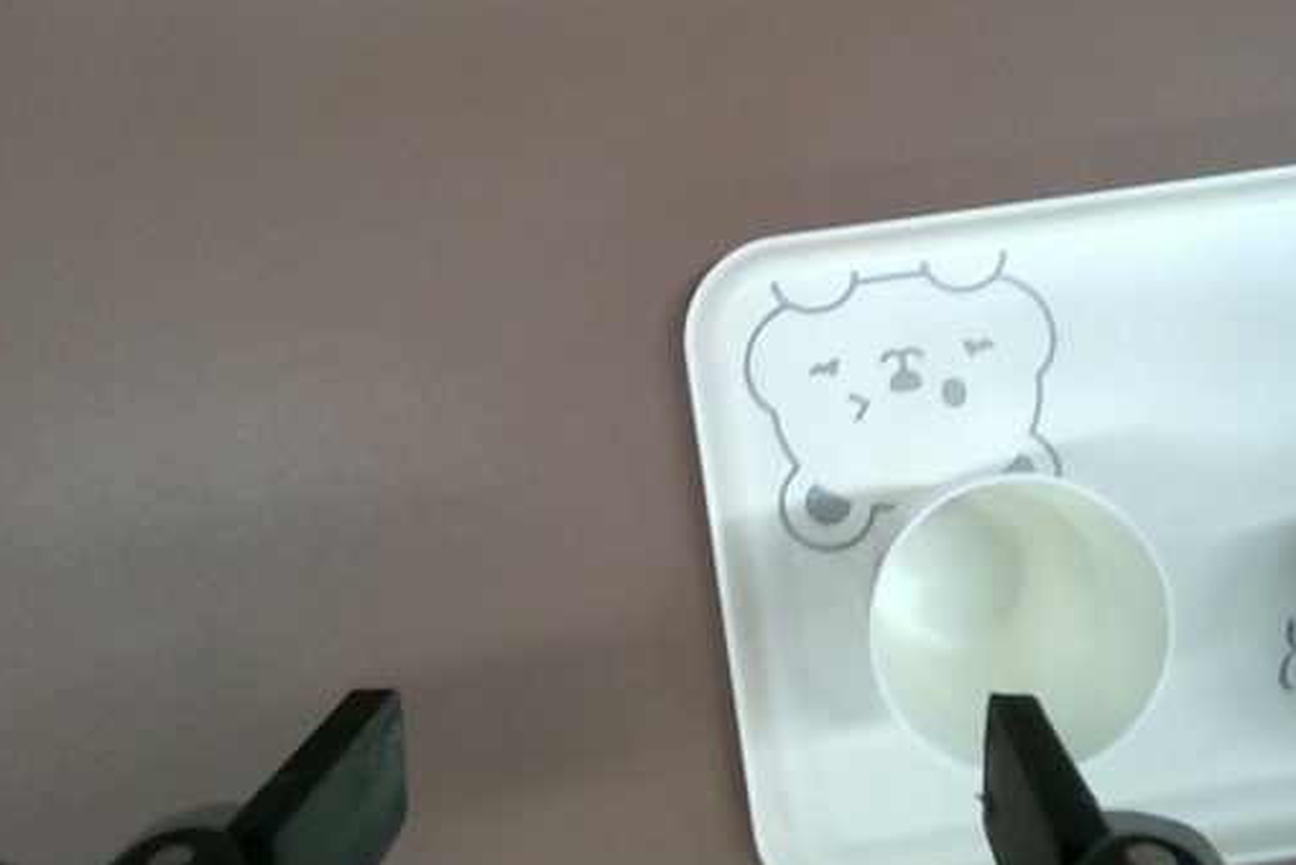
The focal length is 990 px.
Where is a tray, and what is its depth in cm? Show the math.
Pixel: (1134, 299)
Opposite edges: (1116, 192), (1204, 832)
Size in pixels = √((1204 − 1116)² + (832 − 192)²) = 646 px
Physical size ≈ 21.4 cm
Distance from the camera = focal length × physical size ÷ size in pixels = 990 × 21.4 ÷ 646 = 32.8 cm
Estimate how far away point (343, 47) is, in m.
0.333
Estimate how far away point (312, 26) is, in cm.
33.4
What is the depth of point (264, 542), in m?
0.329
